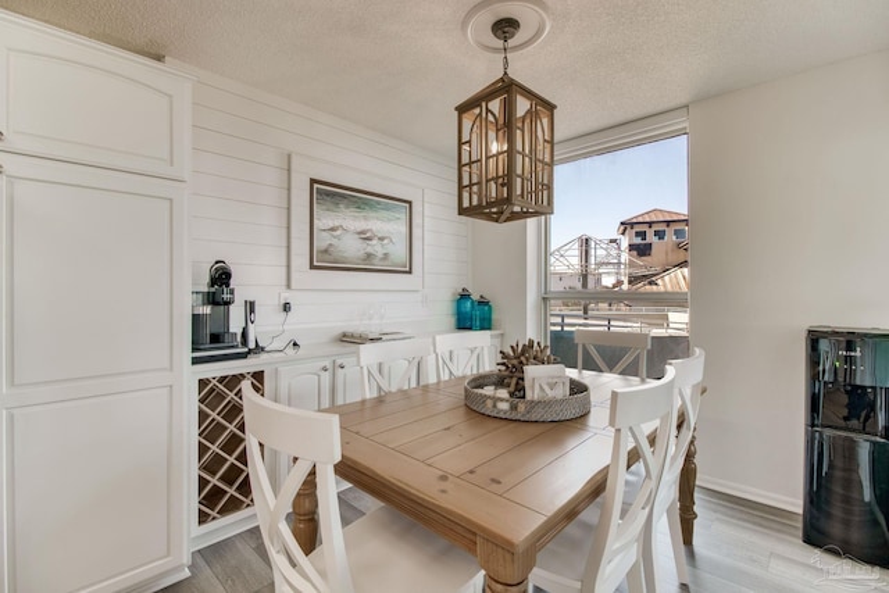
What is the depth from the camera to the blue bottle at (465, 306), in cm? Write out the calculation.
Edges: (465, 287), (464, 330)
Actual size across the line of sight ≈ 40.2 cm
Size in pixels = √((465 − 464)² + (330 − 287)²) = 43 px
Focal length ≈ 400 px
Depth = focal length × actual size ÷ size in pixels = 400 × 40.2 ÷ 43 = 374.0 cm
